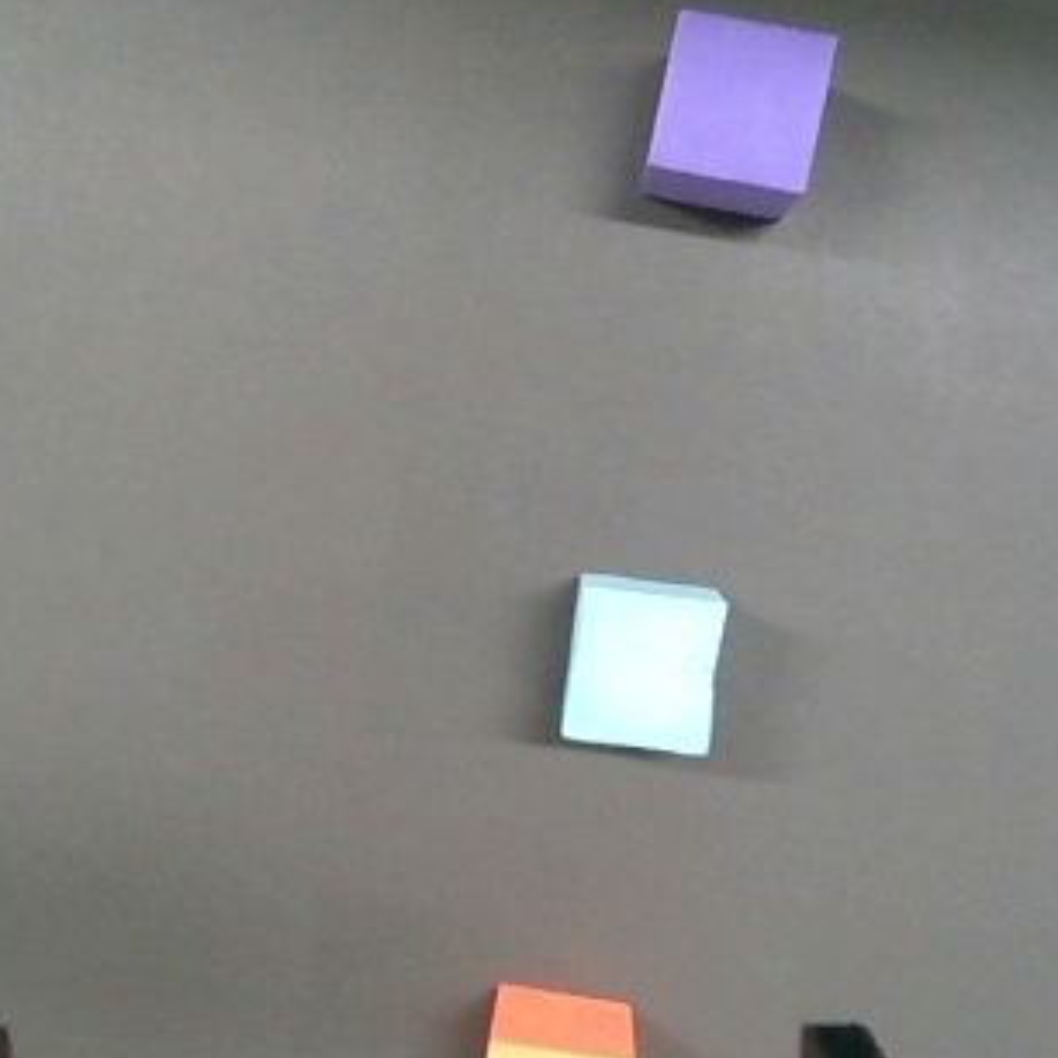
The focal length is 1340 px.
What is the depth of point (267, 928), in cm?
61.6
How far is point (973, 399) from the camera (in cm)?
56.9
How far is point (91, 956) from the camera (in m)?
0.625
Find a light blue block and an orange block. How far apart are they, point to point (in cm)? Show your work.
Light blue block: at (648, 637), depth ≈ 54.8 cm
Orange block: at (565, 1052), depth ≈ 55.2 cm
Offset across the image ≈ 17.5 cm
Depth offset = 55.2 − 54.8 = 0.4 cm
Straight-line distance = √(offset across the image² + depth offset²) = √(17.5² + 0.4²) = 17.5 cm
